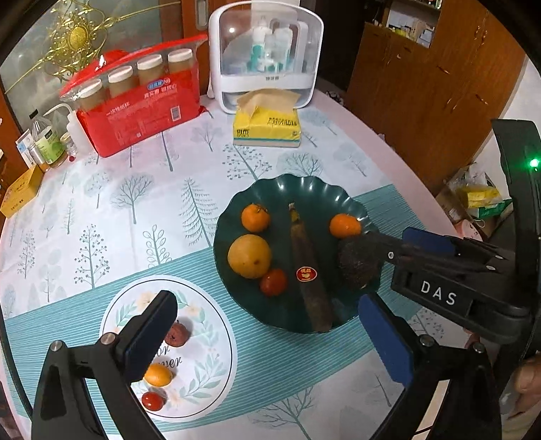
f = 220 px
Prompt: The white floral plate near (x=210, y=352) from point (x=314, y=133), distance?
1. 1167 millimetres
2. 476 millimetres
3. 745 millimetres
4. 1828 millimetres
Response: 2. 476 millimetres

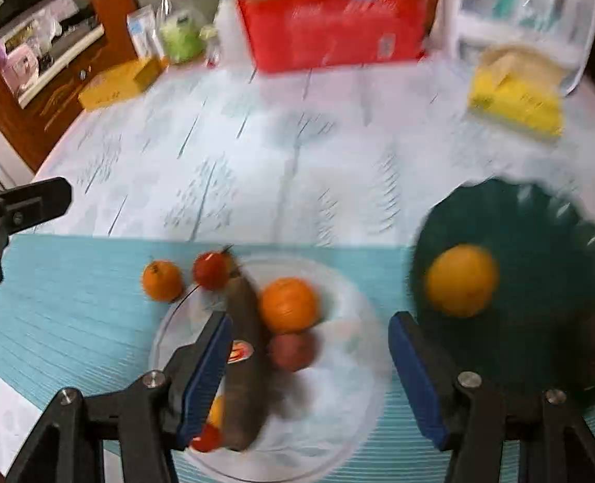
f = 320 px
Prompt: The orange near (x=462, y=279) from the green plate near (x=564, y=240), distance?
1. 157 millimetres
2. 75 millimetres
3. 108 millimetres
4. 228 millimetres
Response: 1. 157 millimetres

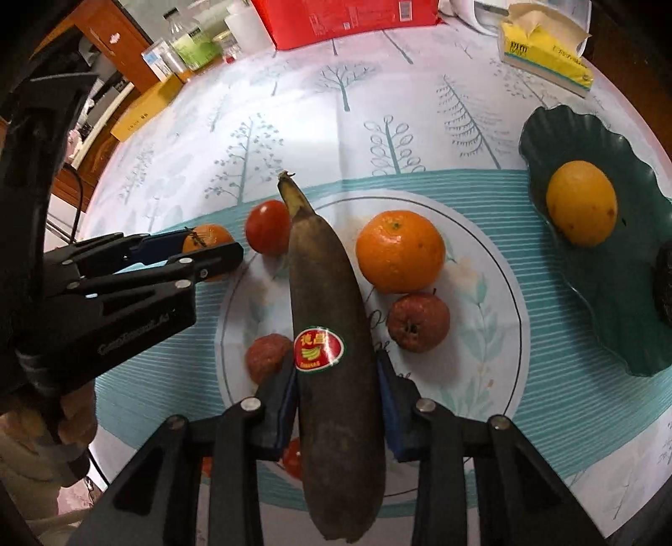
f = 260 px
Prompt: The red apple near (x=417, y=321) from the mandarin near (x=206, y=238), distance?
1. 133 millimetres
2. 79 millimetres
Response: 1. 133 millimetres

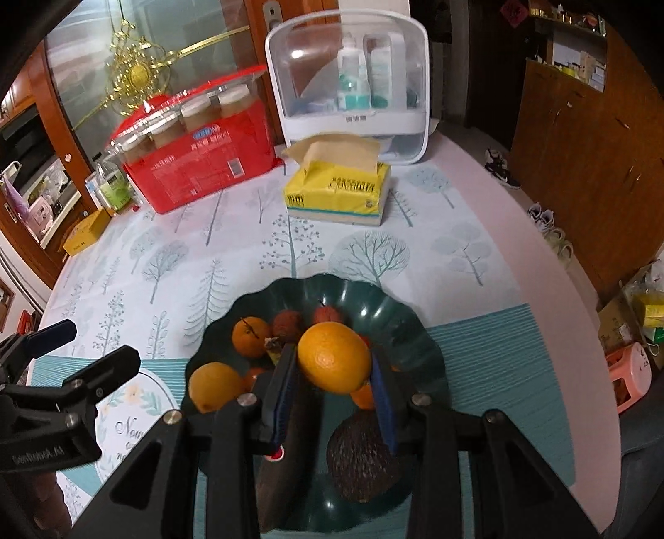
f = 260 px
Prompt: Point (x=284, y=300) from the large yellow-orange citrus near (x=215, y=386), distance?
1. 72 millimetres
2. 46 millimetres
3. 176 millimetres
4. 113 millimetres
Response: 4. 113 millimetres

